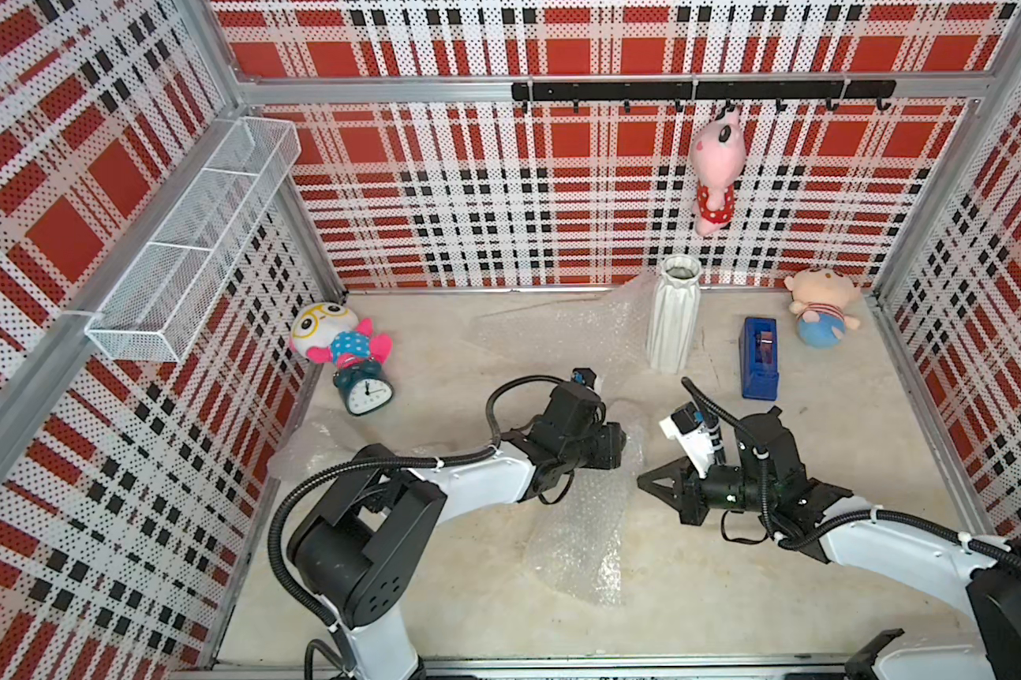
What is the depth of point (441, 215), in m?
1.141
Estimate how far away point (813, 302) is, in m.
1.141
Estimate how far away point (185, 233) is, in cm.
76.5
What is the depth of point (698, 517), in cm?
73.6
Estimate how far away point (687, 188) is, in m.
1.104
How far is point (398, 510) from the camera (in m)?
0.486
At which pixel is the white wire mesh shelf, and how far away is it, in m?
(173, 281), 0.729 m
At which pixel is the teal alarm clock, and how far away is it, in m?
(364, 387), 1.016 m
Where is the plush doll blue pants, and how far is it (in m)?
(822, 300), 1.145 m
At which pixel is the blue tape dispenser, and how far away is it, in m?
(761, 378), 1.022 m
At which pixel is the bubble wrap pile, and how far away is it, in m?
(606, 334), 1.101 m
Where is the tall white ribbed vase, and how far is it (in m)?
(673, 316), 0.978 m
